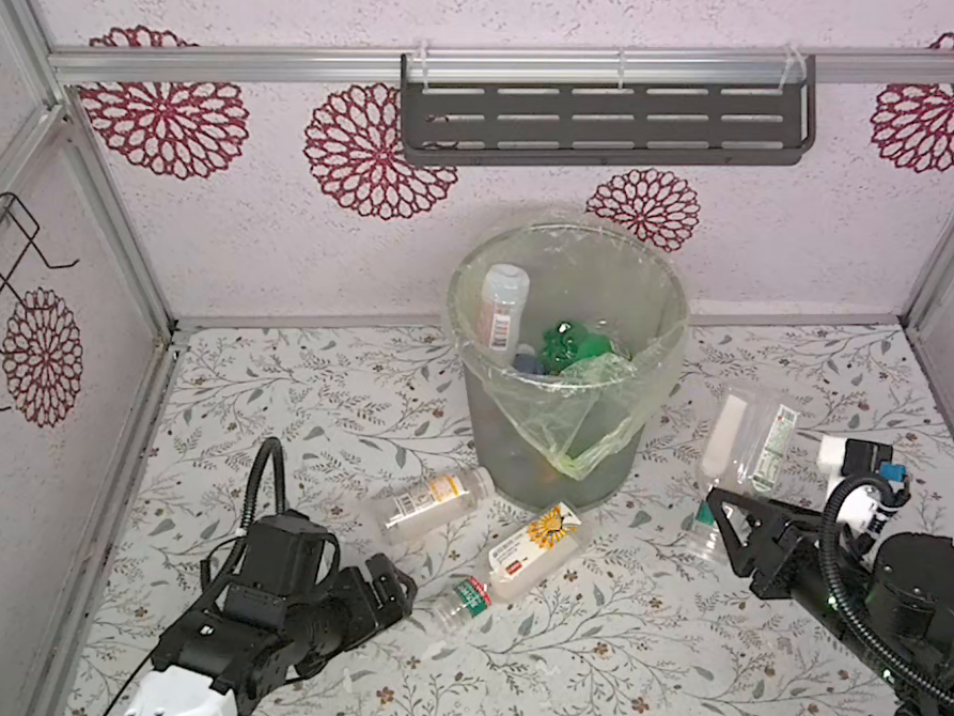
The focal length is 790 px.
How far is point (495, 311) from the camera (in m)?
0.929
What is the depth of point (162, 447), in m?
1.087
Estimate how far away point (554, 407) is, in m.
0.801
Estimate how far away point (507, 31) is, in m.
0.934
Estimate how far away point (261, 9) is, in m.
0.908
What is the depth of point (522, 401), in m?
0.808
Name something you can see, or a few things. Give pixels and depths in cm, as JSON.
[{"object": "white bottle red cap", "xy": [503, 298], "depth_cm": 91.7}, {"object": "green soda bottle yellow cap", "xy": [563, 343], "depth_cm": 88.9}, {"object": "translucent green bin liner", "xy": [571, 325], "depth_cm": 90.0}, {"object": "grey mesh waste bin", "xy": [567, 333], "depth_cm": 89.7}]
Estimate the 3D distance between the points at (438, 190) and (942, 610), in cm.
82.1
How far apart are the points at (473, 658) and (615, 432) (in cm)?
30.3
